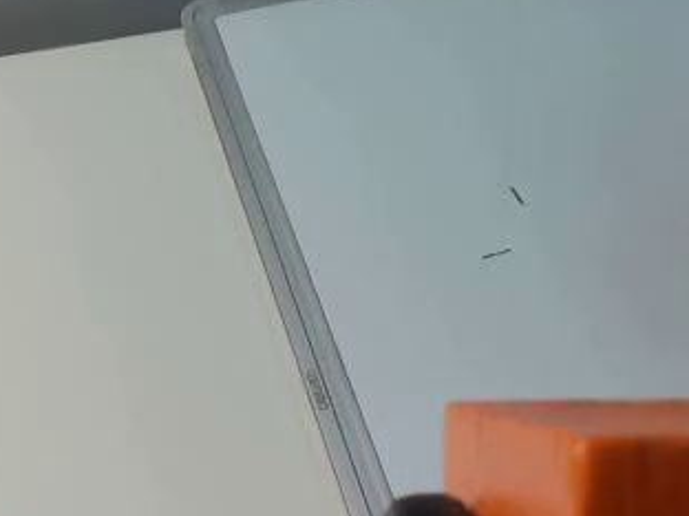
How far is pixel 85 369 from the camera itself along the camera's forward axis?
57.9 centimetres

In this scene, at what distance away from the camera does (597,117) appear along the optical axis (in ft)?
2.26

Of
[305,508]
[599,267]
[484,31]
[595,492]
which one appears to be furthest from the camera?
[484,31]

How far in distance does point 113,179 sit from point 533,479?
0.58 metres

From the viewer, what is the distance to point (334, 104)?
69.9cm

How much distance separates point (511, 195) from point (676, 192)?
0.250 ft

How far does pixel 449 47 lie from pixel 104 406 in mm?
292

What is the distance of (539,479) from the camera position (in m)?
0.11

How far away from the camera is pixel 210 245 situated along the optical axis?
0.63 m

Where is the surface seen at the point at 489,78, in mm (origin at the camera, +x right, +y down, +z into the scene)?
(76, -95, 714)

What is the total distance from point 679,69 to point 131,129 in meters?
0.29

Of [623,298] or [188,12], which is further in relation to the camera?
[188,12]

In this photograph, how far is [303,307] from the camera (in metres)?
0.60

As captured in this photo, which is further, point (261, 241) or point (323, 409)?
point (261, 241)

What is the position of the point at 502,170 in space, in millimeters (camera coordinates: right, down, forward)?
(76, -42, 659)

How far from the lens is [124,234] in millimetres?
641

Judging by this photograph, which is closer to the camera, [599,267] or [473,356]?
[473,356]

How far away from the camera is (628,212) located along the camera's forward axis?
25.05 inches

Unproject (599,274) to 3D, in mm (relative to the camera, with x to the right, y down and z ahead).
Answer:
(112, 7, 608)

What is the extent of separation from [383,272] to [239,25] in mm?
212

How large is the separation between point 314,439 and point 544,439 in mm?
446

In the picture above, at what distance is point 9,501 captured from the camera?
20.84 inches

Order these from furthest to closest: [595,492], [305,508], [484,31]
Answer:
1. [484,31]
2. [305,508]
3. [595,492]
